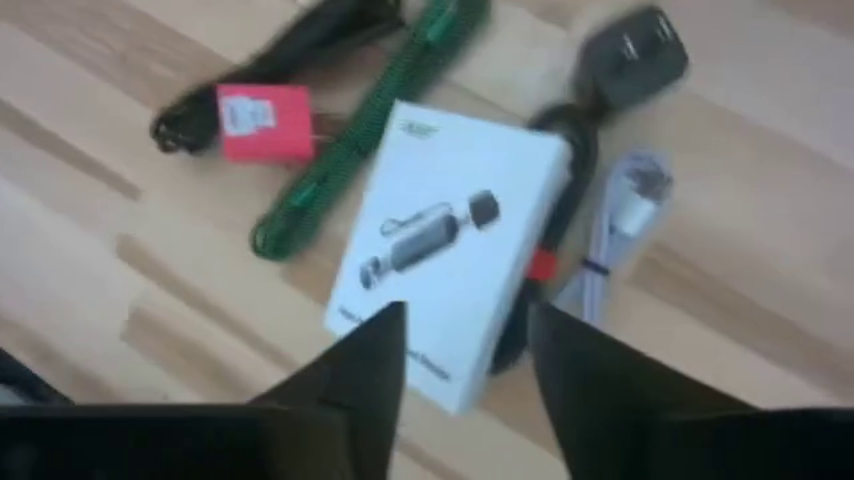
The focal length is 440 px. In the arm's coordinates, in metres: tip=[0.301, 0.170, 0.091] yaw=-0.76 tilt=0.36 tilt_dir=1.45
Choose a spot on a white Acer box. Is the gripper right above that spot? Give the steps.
White Acer box: at (470, 179)
Going straight down, the gripper lands at: (492, 275)
Error right in the image ~ -0.009 m
Error up in the image ~ 0.040 m
Image right, in the arm's axes = (cos(yaw), sin(yaw)) = (cos(-0.76), sin(-0.76)) = (0.725, -0.689)
Image up, in the arm's axes = (-sin(yaw), cos(yaw)) = (0.689, 0.725)
Move = error right * image right + error up * image up = -0.009 * (0.725, -0.689) + 0.040 * (0.689, 0.725) = (0.021, 0.035) m
Target = tip + move = (0.301, 0.170) + (0.021, 0.035) = (0.322, 0.205) m
Distance to move = sqrt(0.021**2 + 0.035**2) = 0.041 m
Lined up (within 0.02 m)? 0.041 >= 0.02, so no
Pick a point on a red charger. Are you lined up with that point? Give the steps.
Red charger: at (264, 111)
Going straight down, the gripper lands at: (492, 275)
Error right in the image ~ -0.100 m
Error up in the image ~ 0.070 m
Image right, in the arm's axes = (cos(yaw), sin(yaw)) = (cos(-0.76), sin(-0.76)) = (0.725, -0.689)
Image up, in the arm's axes = (-sin(yaw), cos(yaw)) = (0.689, 0.725)
Move = error right * image right + error up * image up = -0.100 * (0.725, -0.689) + 0.070 * (0.689, 0.725) = (-0.024, 0.120) m
Target = tip + move = (0.301, 0.170) + (-0.024, 0.120) = (0.277, 0.290) m
Distance to move = sqrt((-0.024)**2 + 0.120**2) = 0.122 m
Lined up (within 0.02 m)? 0.122 >= 0.02, so no
